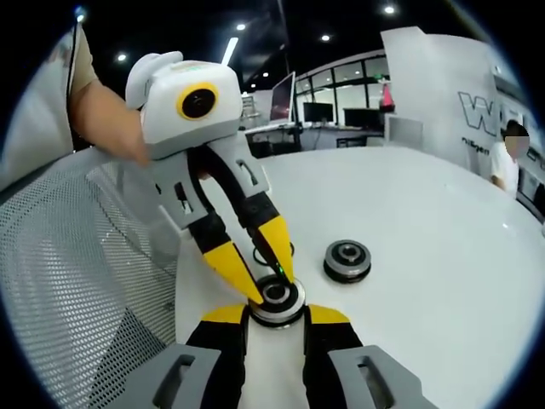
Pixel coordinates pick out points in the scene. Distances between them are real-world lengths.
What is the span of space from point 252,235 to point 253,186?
0.119ft

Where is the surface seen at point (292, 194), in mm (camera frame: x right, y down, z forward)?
(31, -37, 311)

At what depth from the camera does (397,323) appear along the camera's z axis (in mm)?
96

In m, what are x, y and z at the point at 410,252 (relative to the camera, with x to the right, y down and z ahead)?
(0.152, 0.041, 0.157)

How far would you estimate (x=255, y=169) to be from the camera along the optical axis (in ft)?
0.446

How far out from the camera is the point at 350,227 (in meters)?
0.211

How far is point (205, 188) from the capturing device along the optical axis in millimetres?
393

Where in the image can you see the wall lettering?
(481, 110)

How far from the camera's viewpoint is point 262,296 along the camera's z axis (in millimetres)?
117

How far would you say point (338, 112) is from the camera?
3189mm

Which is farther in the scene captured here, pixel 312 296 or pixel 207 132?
pixel 312 296

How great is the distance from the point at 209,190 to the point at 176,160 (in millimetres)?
280

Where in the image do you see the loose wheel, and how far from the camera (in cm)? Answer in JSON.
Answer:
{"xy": [348, 261], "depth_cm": 13.8}

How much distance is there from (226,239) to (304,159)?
49.3 centimetres

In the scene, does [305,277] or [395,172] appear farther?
[395,172]

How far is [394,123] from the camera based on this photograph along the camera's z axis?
124.1 centimetres

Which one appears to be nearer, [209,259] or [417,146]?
[209,259]

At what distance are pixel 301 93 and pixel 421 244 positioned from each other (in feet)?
16.107

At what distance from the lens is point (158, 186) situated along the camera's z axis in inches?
4.17
